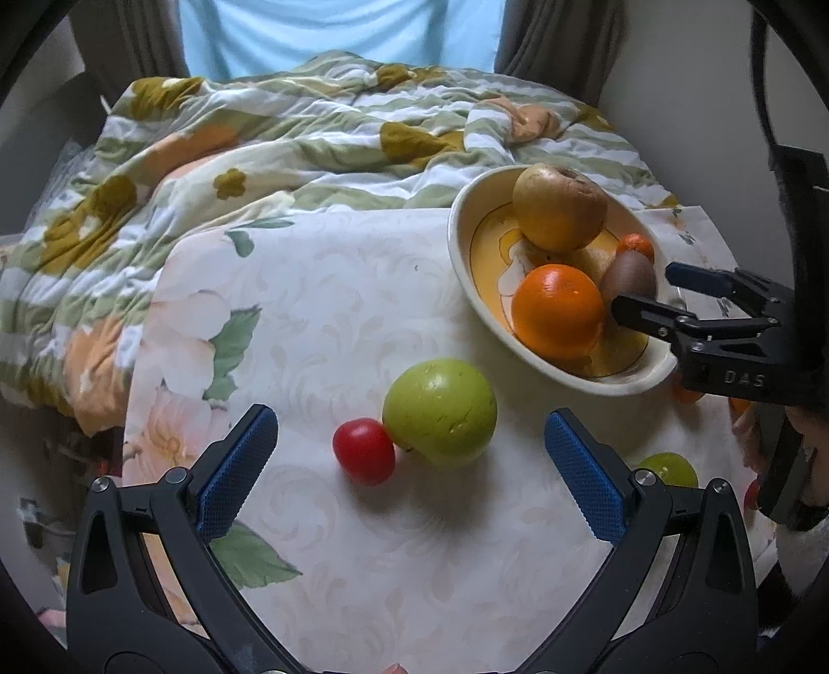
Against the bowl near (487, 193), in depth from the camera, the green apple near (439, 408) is closer.
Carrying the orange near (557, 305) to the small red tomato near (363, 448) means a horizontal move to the left in the frame.
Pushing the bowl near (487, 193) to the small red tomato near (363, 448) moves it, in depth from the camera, closer
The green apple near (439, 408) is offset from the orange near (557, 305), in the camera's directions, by 0.065 m to the left, 0.044 m down and 0.028 m back.
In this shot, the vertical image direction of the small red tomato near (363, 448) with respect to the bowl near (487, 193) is down.
